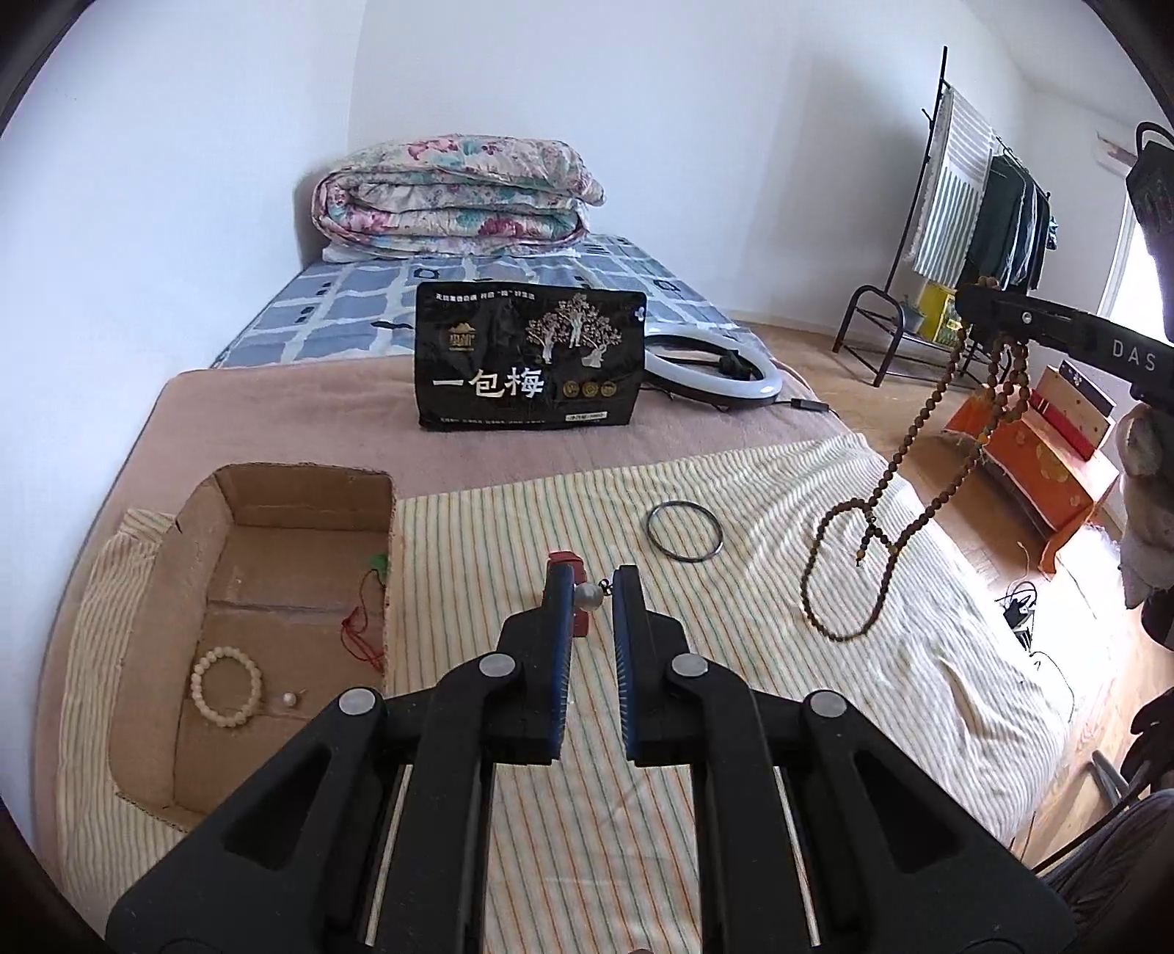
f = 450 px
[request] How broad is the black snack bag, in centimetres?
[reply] 14.6 centimetres
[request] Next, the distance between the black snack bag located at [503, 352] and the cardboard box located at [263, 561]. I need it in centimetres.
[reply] 29.4 centimetres
